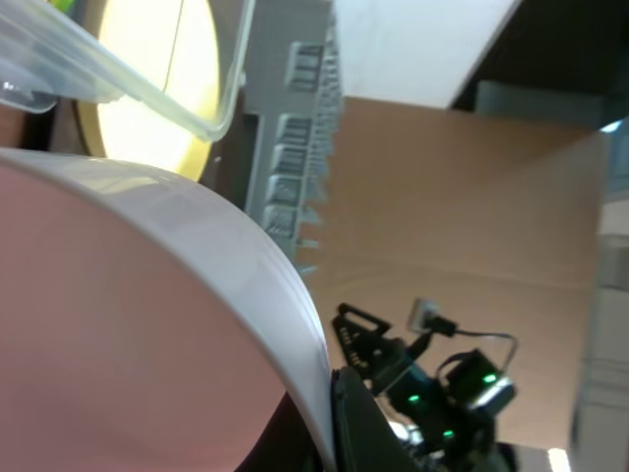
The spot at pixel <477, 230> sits 108.7 cm from the camera.
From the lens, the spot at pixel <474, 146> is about 108.6 cm away.
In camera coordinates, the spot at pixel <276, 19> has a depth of 55.0 cm.
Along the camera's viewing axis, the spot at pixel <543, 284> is 107.9 cm out.
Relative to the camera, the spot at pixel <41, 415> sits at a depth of 13.6 cm.
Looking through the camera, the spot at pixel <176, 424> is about 14.2 cm away.
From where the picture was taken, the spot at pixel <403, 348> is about 48.9 cm away.
